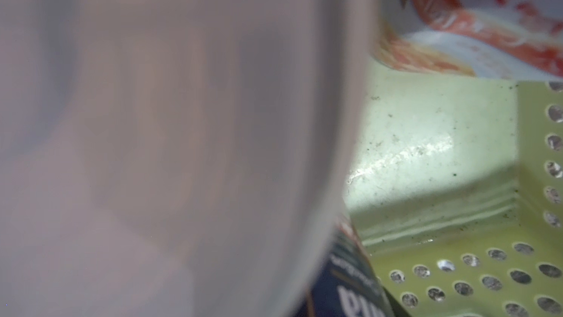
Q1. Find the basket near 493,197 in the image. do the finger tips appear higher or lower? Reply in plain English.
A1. In the image, the finger tips appear lower than the basket near 493,197.

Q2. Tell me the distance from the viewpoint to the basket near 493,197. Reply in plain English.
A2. It's roughly 15.9 centimetres from the lens.

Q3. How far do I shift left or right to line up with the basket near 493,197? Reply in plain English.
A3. Just about 14.0 centimetres right.

